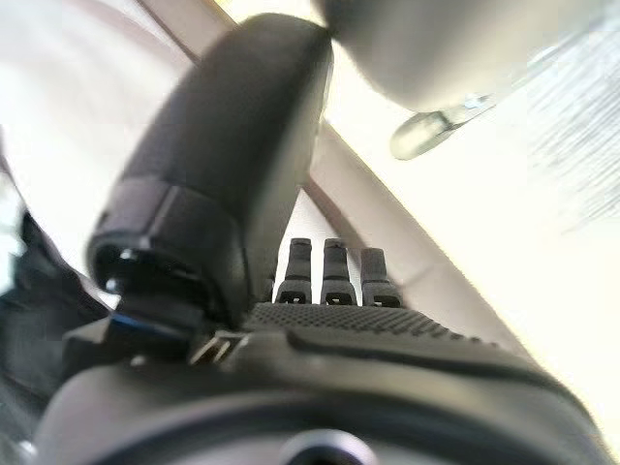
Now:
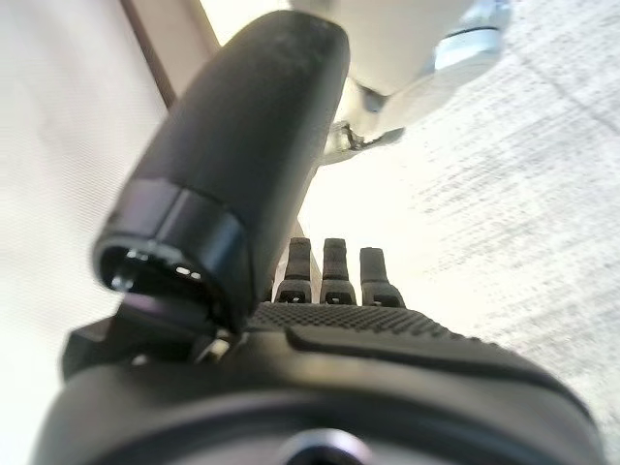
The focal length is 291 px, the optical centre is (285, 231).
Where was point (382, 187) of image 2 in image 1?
[493, 160]
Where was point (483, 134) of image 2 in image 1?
[600, 65]
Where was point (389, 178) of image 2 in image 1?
[500, 148]
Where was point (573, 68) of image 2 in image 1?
out of view
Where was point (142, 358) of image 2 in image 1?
on the gripper
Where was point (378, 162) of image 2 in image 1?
[480, 136]
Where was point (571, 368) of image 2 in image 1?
out of view
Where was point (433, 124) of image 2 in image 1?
[535, 75]
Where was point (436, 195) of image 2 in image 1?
[564, 148]
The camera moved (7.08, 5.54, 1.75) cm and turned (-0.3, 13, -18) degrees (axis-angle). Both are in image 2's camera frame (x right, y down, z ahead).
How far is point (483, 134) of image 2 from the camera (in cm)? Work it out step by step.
In image 1: (600, 65)
Lens distortion: too large to triangulate
Estimated depth ~ 47.8 cm
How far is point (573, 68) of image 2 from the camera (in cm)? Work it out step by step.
In image 1: out of view, so can't triangulate
Estimated depth ~ 43.4 cm
